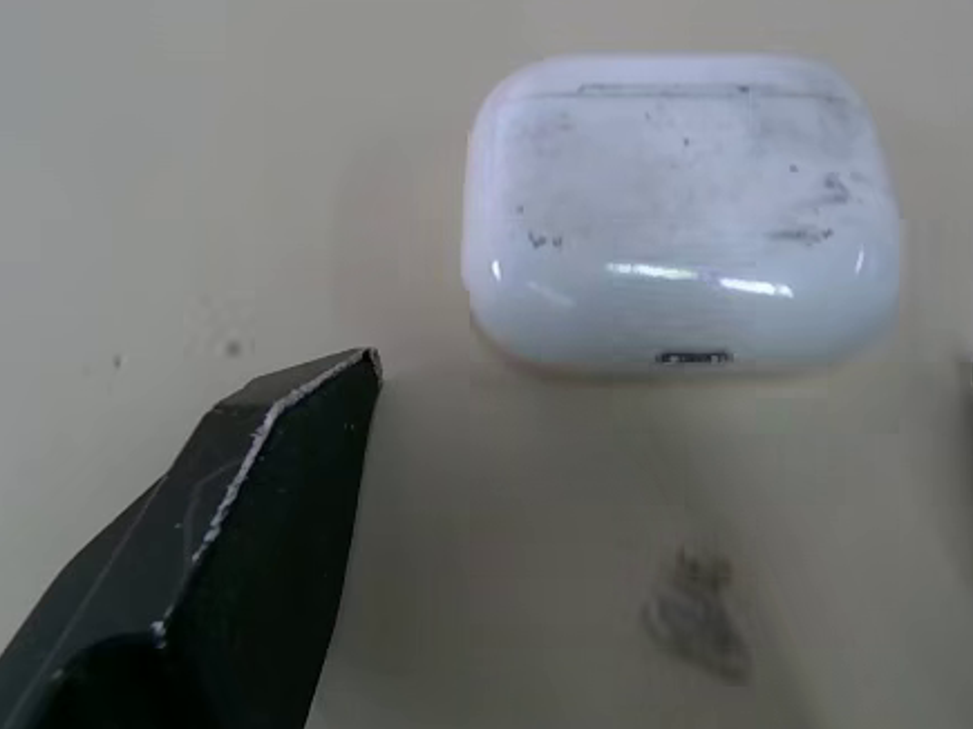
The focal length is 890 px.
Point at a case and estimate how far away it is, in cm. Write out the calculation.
Location: (681, 218)
Opposite edges: (464, 214), (898, 214)
Span in pixels = 898 - 464 = 434 px
True span ~ 4.9 cm
Depth = focal length * true span / span in pixels = 890 * 4.9 / 434 = 10.0 cm
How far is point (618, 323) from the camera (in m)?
0.097
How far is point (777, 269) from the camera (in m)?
0.097
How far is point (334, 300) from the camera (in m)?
0.102
